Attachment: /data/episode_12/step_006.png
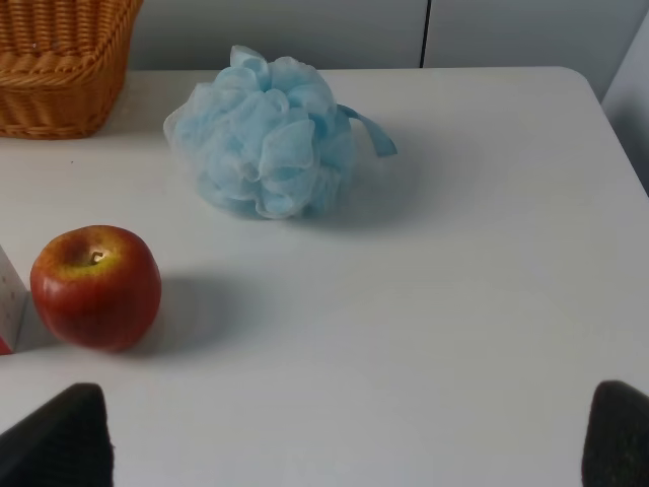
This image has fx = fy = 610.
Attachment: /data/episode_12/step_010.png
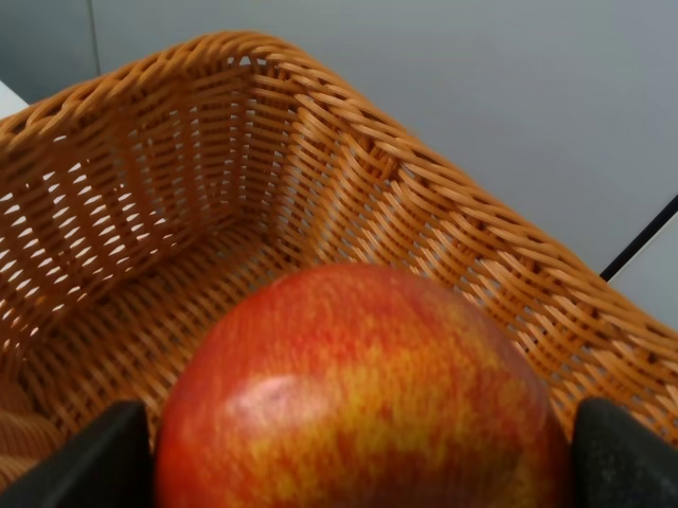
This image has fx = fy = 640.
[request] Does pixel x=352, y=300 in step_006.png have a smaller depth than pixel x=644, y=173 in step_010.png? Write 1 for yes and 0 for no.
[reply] 0
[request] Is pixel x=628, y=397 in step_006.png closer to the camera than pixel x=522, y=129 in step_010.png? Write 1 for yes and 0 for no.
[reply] 1
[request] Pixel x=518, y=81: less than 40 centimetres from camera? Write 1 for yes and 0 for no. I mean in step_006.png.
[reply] 0
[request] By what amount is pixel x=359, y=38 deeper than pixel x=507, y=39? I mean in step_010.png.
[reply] ~6.2 centimetres.
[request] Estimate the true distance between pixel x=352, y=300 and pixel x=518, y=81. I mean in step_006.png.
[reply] ~32.4 centimetres.
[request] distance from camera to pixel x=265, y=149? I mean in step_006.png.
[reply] ~42.5 centimetres.
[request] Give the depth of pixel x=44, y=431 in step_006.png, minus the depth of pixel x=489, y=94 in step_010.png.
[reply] -30.5 centimetres.
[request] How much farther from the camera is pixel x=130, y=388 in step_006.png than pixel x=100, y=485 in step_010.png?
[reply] 31.1 centimetres.
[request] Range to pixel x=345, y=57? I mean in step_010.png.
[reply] ~45.3 centimetres.
